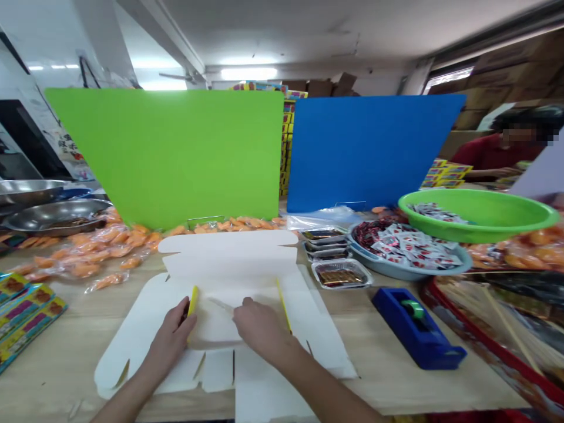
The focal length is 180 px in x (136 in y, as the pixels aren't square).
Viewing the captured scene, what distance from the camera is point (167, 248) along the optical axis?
1.080 feet

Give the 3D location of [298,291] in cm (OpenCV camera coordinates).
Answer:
(3.6, 25.6, 45.2)

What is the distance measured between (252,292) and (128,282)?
36.2 centimetres

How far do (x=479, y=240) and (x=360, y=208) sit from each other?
45.4 centimetres

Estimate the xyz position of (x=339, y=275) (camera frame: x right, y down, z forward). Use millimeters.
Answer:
(143, 215, 498)

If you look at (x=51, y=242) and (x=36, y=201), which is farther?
(x=36, y=201)

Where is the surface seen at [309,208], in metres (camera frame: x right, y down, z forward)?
(0.129, -0.019, 0.944)

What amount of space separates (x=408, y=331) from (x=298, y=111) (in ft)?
2.712

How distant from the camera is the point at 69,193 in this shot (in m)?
0.873

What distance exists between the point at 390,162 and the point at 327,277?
2.331ft

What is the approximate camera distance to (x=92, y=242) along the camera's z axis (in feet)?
1.701

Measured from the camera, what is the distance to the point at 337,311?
0.451m

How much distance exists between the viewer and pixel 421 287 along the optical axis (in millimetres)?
532

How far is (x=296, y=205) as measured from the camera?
91.3 cm

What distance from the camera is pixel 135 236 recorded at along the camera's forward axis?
0.594 meters

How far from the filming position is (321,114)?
67.1 cm

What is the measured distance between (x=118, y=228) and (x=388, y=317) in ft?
2.850

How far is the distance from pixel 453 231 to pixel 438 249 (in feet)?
0.254

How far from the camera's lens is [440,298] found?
0.456 metres
